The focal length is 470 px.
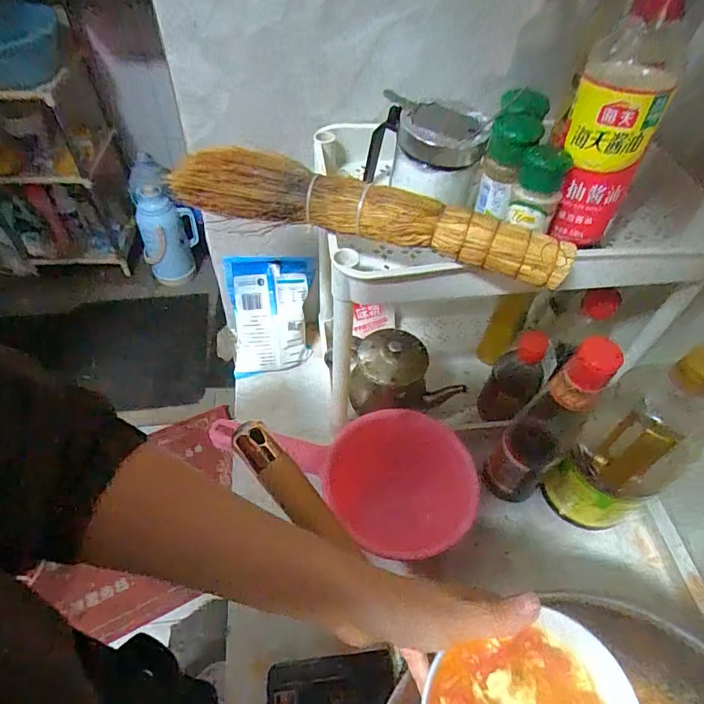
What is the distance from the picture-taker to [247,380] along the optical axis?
2.134ft

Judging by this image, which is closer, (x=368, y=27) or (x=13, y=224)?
(x=368, y=27)

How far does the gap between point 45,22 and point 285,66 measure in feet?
4.51

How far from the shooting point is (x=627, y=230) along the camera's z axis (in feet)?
1.51

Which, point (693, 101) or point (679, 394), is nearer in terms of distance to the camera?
point (679, 394)

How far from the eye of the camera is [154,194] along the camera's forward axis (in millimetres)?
1607

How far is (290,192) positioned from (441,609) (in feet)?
0.98

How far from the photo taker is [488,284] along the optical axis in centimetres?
38.5

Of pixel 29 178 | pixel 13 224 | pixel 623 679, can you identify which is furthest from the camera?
pixel 13 224

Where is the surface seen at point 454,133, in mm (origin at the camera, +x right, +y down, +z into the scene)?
(92, -196, 420)

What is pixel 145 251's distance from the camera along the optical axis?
5.653 ft

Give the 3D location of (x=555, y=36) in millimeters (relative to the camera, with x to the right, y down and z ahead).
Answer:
(195, -302, 448)

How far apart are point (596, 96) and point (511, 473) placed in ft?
1.21

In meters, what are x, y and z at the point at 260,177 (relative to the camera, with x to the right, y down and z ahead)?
(-0.069, -0.133, 0.355)

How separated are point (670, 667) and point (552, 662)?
6.61 inches

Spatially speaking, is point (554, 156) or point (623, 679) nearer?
point (623, 679)

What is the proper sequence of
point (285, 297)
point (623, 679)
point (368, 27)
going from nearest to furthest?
point (623, 679) → point (368, 27) → point (285, 297)

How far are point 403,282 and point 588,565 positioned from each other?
1.314ft

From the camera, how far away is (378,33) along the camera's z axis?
1.427 feet

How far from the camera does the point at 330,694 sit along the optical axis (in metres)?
0.40

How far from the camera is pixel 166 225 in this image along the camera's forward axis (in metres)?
1.70

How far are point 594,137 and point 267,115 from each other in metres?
0.33

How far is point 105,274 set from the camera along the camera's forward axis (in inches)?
69.50
